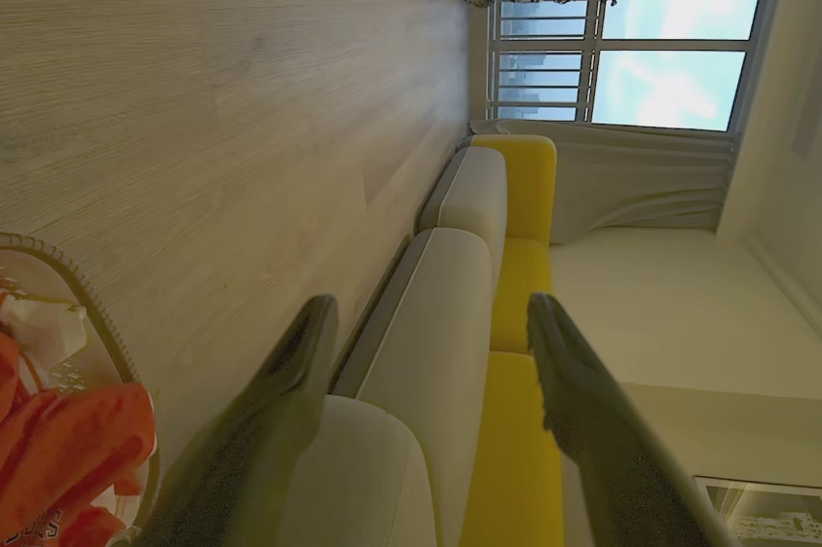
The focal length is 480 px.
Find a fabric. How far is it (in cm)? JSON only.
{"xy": [640, 179], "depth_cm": 380.8}
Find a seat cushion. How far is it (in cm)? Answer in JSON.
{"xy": [528, 267], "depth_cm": 286.5}
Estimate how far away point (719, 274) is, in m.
3.45
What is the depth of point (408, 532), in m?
0.63
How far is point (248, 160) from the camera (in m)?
0.83
